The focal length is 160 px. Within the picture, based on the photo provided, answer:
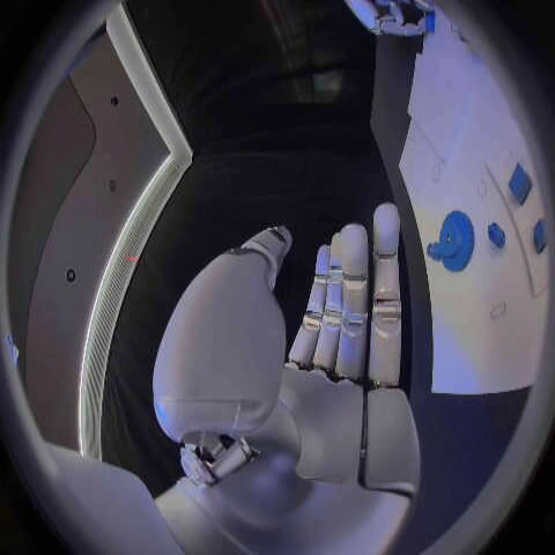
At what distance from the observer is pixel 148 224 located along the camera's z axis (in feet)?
3.424

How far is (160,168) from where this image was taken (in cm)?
103.7

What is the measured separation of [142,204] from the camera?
38.52 inches
